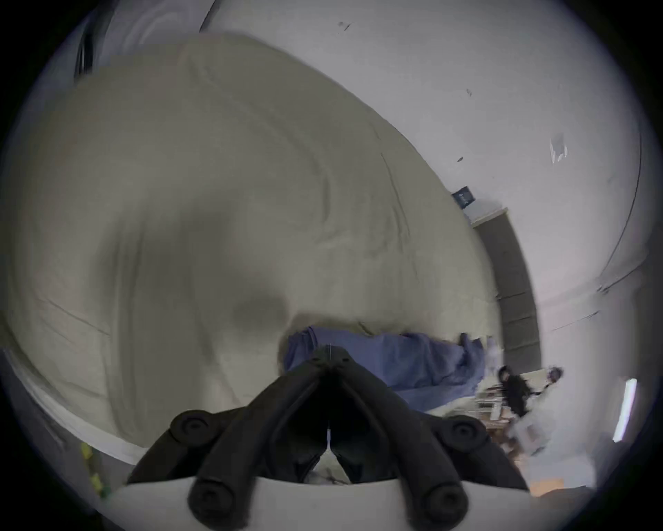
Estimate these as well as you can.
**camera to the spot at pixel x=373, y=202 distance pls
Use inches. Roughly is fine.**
13 inches.

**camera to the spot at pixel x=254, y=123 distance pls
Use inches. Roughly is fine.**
8 inches.

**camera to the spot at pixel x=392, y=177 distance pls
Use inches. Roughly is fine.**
17 inches.

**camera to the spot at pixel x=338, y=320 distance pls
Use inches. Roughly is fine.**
8 inches.

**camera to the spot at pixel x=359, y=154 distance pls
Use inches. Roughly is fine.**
14 inches.

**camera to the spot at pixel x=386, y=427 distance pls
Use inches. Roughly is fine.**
2 inches.

